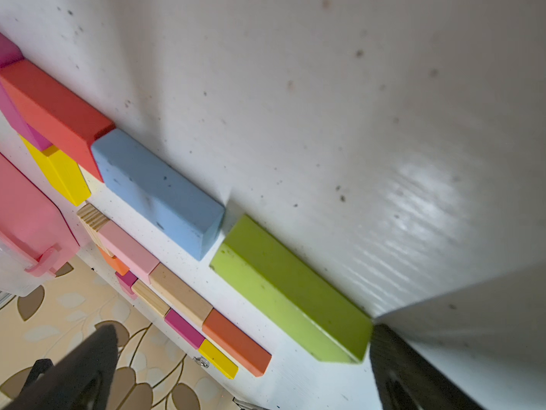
How far away does the surface at (248, 180) sit from the point where this was shot in inches? A rough figure will do. Leave out the unit.
3
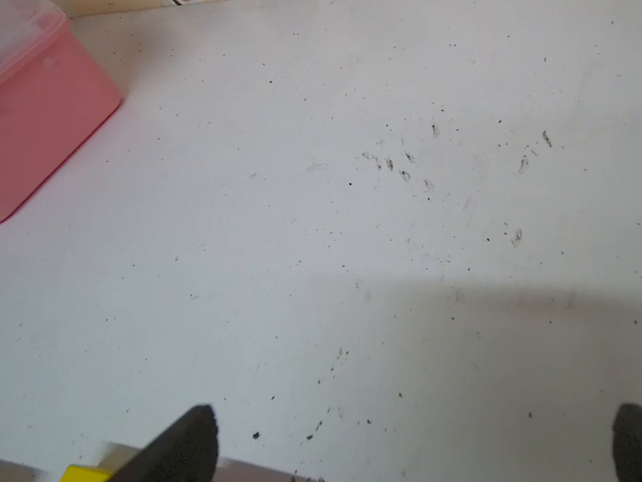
How far away does the surface at (274, 432) sit from the point where this was shot in inches? A rough figure will do. Leave out the unit.
8
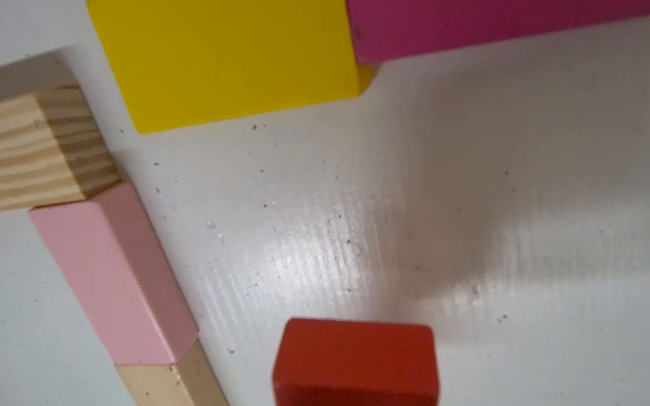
How far away does the surface at (96, 82) sit from the point where this was shot in inches? A rough figure will do. Leave out the unit.
5
